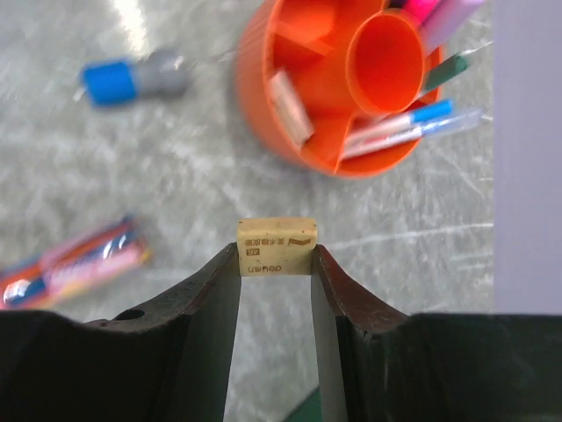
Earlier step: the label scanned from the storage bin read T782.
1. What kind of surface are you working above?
A grey, mottled tabletop
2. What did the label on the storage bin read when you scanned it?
The storage bin's label read T782.
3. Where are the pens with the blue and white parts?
In the orange container
4. The spot near (288,107) is how far from the camera, in m?
0.257 m
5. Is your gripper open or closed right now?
It is nearly closed, with its fingers pinching a small tan block.
